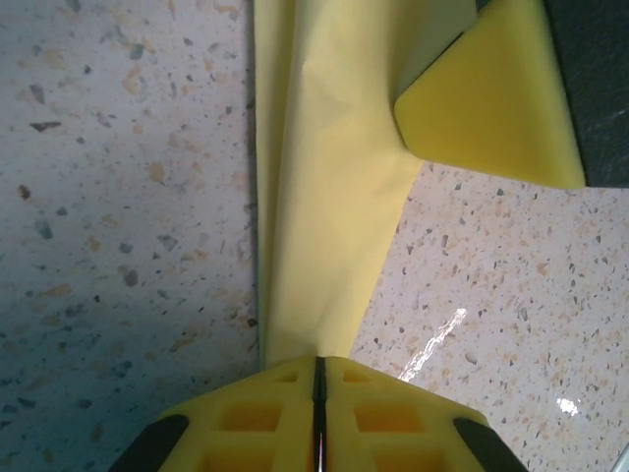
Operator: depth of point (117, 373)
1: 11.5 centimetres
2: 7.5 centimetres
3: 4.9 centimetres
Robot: 2
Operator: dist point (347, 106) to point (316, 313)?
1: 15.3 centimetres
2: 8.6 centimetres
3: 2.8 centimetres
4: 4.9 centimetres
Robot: 4
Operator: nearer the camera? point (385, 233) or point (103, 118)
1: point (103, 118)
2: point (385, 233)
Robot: 1
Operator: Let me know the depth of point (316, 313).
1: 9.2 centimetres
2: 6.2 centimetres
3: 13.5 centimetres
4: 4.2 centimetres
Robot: 1
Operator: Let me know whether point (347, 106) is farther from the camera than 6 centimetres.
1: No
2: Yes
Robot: 2
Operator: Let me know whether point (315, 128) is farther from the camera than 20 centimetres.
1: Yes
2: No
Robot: 2
